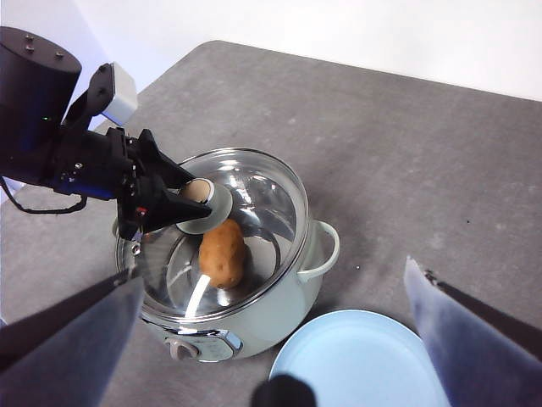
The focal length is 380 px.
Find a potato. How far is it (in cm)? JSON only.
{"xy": [222, 253], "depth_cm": 47.0}
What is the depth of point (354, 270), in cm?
53.2
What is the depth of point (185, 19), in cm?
108.0
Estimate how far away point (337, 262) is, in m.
0.545
